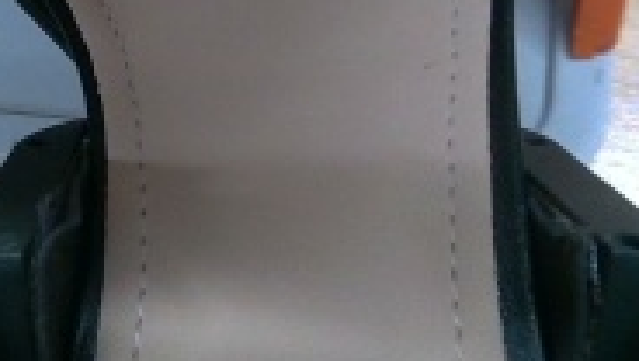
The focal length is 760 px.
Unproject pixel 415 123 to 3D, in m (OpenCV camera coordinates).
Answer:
(0.010, -0.006, 0.081)

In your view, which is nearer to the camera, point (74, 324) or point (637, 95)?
point (74, 324)

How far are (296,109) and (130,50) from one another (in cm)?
2.0

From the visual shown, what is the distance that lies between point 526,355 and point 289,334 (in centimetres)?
2.3

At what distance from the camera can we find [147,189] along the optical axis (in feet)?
0.260

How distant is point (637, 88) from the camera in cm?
14.6

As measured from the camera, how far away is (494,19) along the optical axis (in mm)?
86

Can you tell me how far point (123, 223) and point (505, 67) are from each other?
0.045 meters

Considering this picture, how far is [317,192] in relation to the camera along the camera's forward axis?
7.9 centimetres

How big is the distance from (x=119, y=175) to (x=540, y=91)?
0.084m

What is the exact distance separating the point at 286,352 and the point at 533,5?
0.093m

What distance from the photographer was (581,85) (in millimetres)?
135

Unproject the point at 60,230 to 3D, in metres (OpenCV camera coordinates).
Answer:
(-0.027, 0.005, 0.075)

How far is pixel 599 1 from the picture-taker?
130 millimetres

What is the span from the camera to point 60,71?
0.152 m

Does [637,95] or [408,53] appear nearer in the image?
[408,53]

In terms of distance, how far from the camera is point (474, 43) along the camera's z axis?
0.084 metres

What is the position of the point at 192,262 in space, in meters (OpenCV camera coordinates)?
(-0.013, 0.008, 0.077)

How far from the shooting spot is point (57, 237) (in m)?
0.073

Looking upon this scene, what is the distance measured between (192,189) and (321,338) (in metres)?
0.020
